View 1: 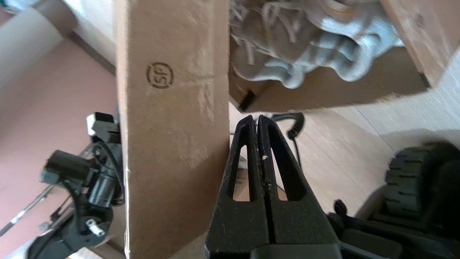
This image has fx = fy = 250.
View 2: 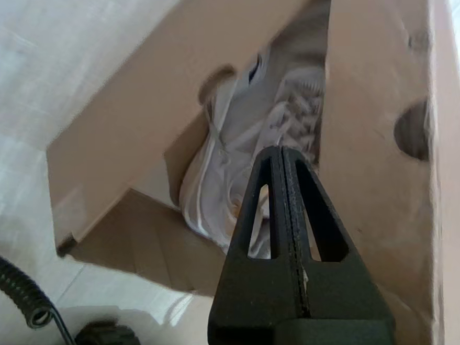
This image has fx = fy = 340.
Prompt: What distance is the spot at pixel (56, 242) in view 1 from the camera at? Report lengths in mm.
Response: 478 mm

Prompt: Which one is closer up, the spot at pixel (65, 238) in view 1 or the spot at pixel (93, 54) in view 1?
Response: the spot at pixel (65, 238) in view 1

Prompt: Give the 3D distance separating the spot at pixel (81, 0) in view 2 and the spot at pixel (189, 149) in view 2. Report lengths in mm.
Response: 169 mm

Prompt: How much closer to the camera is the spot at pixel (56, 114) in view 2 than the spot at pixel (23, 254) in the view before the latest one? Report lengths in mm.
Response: 166 mm

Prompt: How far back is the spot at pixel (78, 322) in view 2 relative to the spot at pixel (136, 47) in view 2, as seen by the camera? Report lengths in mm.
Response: 190 mm

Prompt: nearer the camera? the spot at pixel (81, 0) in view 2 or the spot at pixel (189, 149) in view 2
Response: the spot at pixel (81, 0) in view 2

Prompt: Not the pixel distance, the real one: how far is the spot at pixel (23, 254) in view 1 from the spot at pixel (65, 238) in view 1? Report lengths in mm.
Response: 86 mm

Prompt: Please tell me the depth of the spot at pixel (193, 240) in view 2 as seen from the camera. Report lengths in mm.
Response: 395 mm

